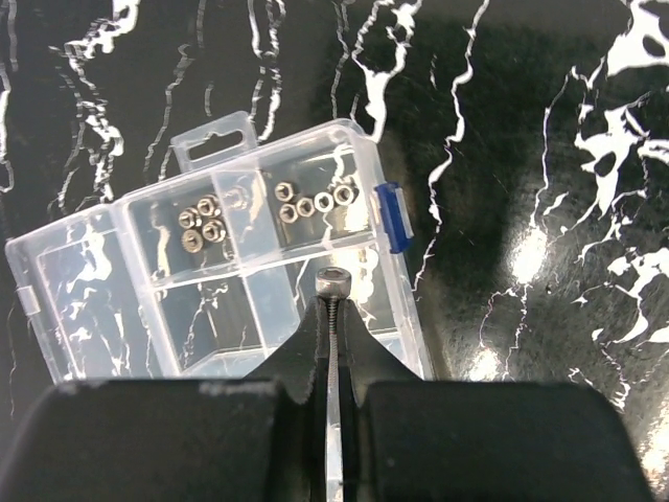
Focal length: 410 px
Give me the range from the camera to the screw at (333, 280). Close to 14.2 cm.
Tell me how far it is between the spot at (274, 155) and the screw at (333, 280). Around 7.4 cm.
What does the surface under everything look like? It is a dark, glossy surface with white marble-like veins.
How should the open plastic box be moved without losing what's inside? Close and latch the lid first, then keep the box level so the small metal parts don't spill or mix.
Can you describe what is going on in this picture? A dark two-fingered gripper holds a small metal bolt or screw by its shaft, with the head pointing away from the gripper. Beyond it is an open, clear plastic box with compartments, two of which hold small metal fasteners.
Report the depth value at the spot at (421, 214). It's about 18.9 cm away.
